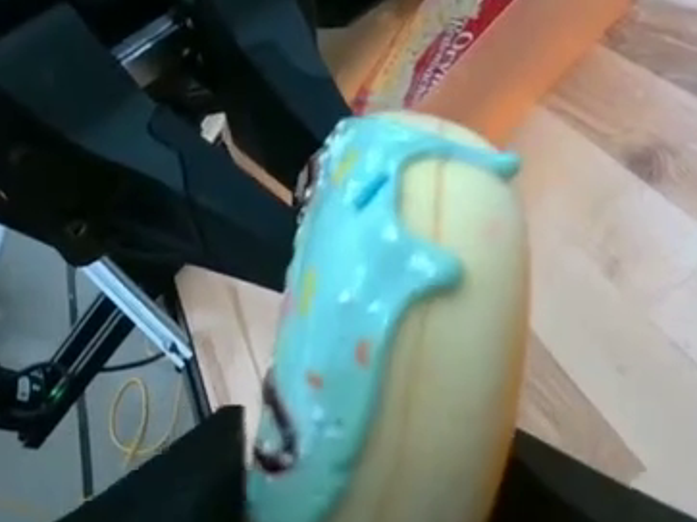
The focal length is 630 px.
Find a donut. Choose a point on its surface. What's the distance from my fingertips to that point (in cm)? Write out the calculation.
Where the fingertips would meet: pixel (353, 434), depth ≈ 10.9 cm
Donut: pixel (401, 334), depth ≈ 7.0 cm
Forward = object depth - fingertip depth = 7.0 - 10.9 = -3.9 cm
Right of the fingertips ≈ 0.2 cm
Down from the fingertips ≈ -1.8 cm
Total distance = √(forward² + right² + down²) = √((-3.9)² + 0.2² + (-1.8)²) = 4.3 cm
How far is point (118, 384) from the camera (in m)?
2.43
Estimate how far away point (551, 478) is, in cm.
7.7
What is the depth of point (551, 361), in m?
0.31
